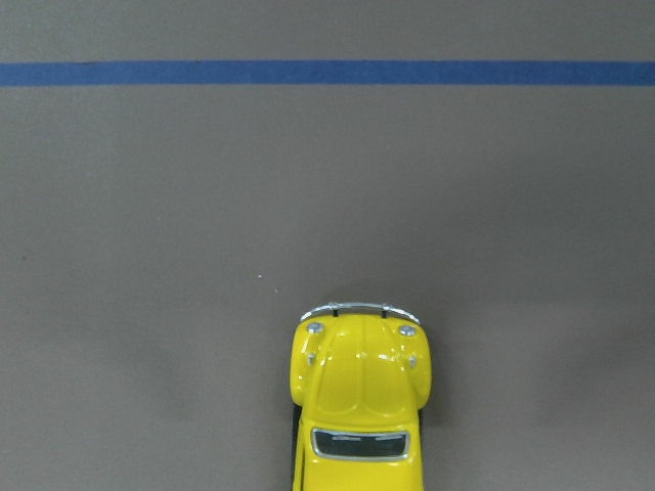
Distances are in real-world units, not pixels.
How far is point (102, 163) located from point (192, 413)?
0.106 m

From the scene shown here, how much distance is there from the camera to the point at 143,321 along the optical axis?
0.185 metres

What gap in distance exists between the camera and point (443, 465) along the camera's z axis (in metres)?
0.178

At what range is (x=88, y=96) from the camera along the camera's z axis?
0.637 ft

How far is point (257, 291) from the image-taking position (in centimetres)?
18.5

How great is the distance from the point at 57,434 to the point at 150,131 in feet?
0.406

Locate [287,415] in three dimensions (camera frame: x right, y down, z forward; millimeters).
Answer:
(-15, 64, 181)

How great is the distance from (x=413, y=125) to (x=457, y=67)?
30 millimetres

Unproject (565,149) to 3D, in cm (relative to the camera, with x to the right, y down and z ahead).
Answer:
(9.4, -3.9, 18.7)

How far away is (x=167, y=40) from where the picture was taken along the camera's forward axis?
0.195 metres

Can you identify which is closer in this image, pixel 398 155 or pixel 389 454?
pixel 389 454

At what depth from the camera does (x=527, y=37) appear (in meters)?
0.191

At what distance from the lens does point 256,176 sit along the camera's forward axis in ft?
0.621

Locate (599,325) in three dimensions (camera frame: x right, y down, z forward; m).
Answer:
(0.104, 0.030, 0.181)

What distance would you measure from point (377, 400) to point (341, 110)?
0.111 meters

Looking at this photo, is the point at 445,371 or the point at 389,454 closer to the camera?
the point at 389,454

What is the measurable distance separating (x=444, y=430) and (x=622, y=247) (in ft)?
0.323

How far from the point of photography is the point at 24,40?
197 millimetres

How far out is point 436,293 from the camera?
184mm

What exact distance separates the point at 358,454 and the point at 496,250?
0.305 feet
